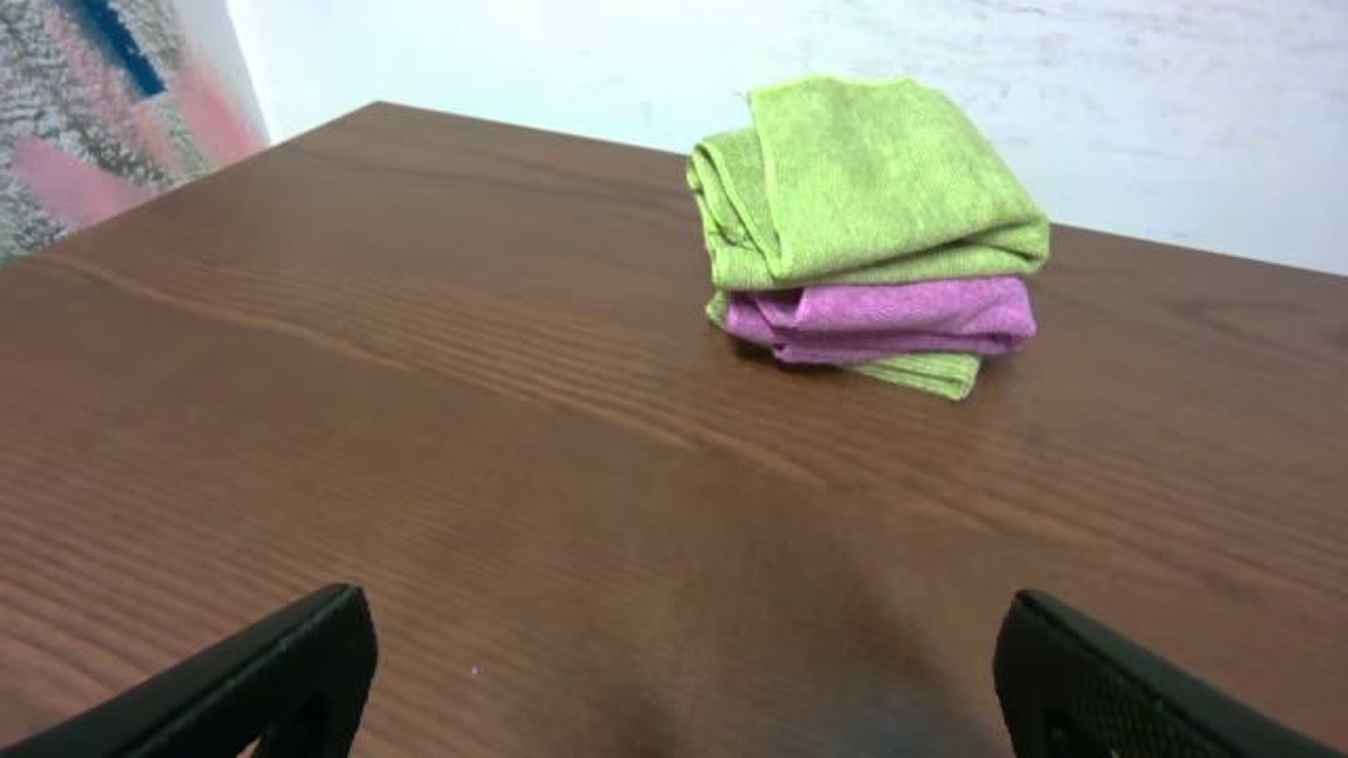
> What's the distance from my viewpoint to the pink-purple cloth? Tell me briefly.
Close to 321 millimeters.
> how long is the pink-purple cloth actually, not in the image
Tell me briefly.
About 148 millimeters.
